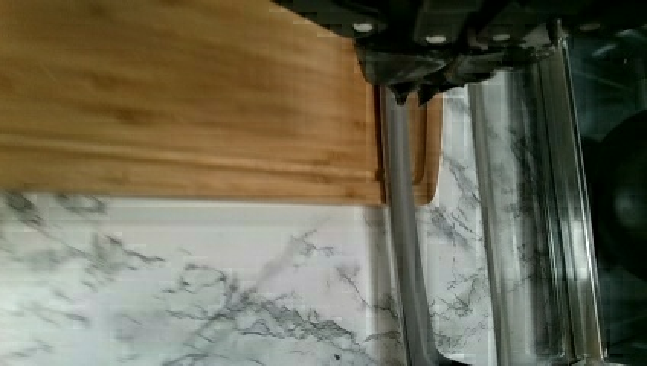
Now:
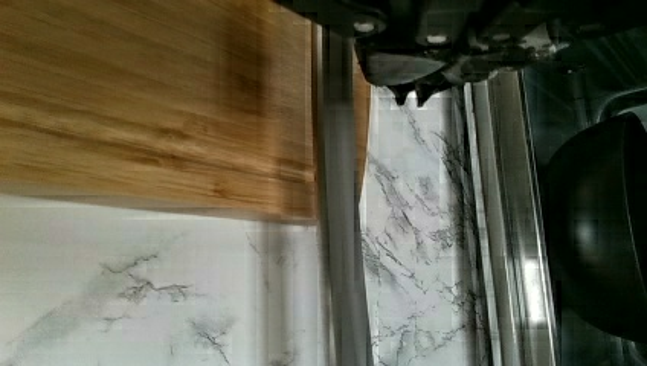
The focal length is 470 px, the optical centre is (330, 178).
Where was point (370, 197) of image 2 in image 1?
[444, 184]
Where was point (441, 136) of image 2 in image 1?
[509, 129]
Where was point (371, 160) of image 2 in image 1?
[445, 158]
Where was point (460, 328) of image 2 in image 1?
[526, 278]
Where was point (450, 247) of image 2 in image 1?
[519, 217]
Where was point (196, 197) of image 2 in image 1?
[336, 198]
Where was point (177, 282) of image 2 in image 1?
[328, 245]
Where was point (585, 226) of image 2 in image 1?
[622, 201]
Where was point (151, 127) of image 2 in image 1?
[311, 161]
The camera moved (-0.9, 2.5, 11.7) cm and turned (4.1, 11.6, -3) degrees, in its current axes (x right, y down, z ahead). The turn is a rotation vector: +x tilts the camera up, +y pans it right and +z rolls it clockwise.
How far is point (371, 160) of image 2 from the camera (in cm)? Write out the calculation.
In image 1: (445, 158)
Lens distortion: small
Corrected for the turn = (445, 158) rotated by (-4.1, -11.6, 3) degrees = (348, 195)
Disparity in y = 195 − 160 = 35 px
Pixels from centre = 195 − 178 = 17 px
Depth = (focal length × move down − pixels from centre × move ahead) / disparity = (470 × 2.5 − 17 × 11.7) / 35 = (1175 − 198.9) / 35 = 976.1 / 35 = 27.9 cm
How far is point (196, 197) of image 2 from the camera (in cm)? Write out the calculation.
In image 1: (336, 198)
Lens distortion: small
Corrected for the turn = (336, 198) rotated by (-4.1, -11.6, 3) degrees = (238, 230)
Disparity in x = 238 − 196 = 42 px
Pixels from centre = 238 − 330 = -92 px
Depth = (focal length × move right − pixels from centre × move ahead) / disparity = (470 × (-0.9) − (-92) × 11.7) / 42 = (-423 − (-1076.4)) / 42 = 653.4 / 42 = 15.6 cm
